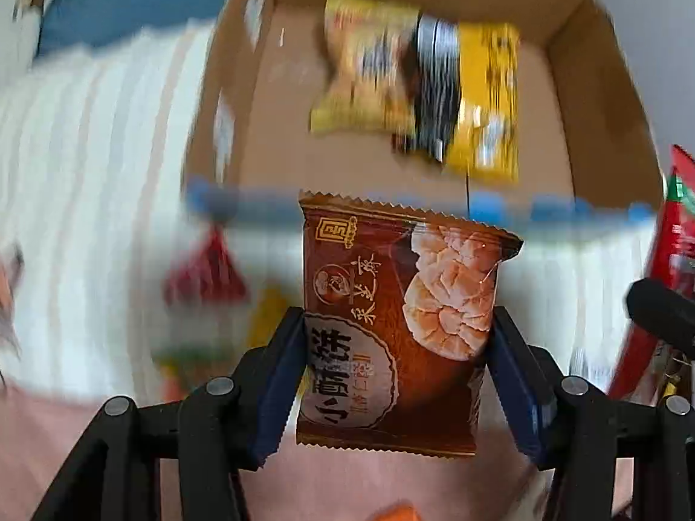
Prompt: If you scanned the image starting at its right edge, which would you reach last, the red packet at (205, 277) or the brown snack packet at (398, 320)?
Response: The red packet

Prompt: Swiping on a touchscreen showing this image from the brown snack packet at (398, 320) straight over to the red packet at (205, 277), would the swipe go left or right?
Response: Left

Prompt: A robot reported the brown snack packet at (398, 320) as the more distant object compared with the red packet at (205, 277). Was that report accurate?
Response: No

